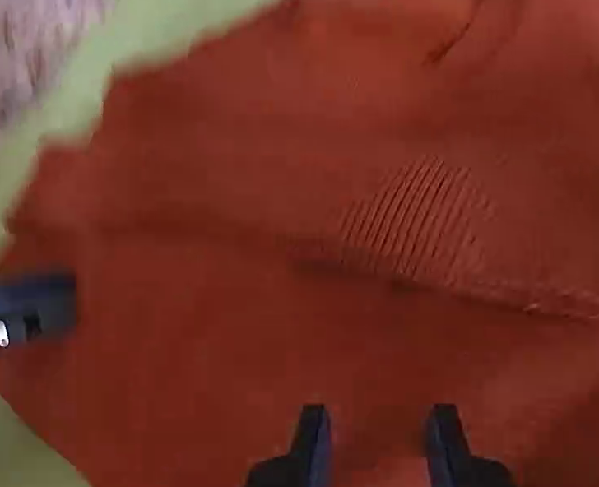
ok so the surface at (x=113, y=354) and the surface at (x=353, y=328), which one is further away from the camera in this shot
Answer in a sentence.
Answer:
That would be the surface at (x=113, y=354).
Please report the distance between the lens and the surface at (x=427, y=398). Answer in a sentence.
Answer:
The camera is 147 millimetres from the surface at (x=427, y=398).
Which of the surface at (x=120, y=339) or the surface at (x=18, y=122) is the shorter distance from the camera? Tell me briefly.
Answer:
The surface at (x=120, y=339).
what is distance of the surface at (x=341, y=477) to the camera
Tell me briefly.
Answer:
Approximately 141 millimetres.
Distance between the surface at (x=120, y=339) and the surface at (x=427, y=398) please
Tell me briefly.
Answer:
About 148 millimetres, straight-line.
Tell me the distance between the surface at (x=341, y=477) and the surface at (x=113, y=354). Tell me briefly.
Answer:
132 millimetres or so.
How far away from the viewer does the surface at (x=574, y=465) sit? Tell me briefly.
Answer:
114 millimetres, roughly.
